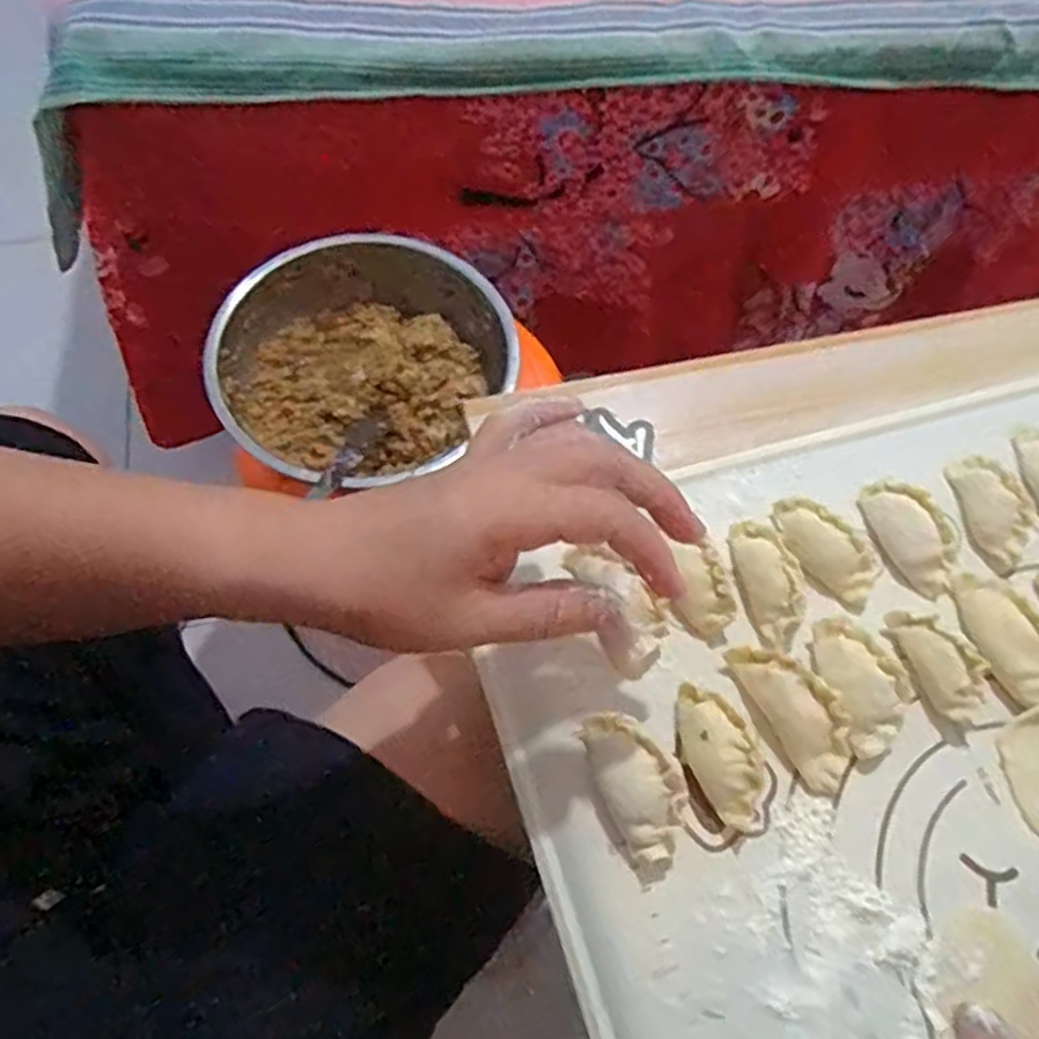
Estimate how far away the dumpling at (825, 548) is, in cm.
40.0
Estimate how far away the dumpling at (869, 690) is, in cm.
36.9
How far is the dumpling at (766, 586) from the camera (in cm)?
39.0
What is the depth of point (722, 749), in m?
0.34
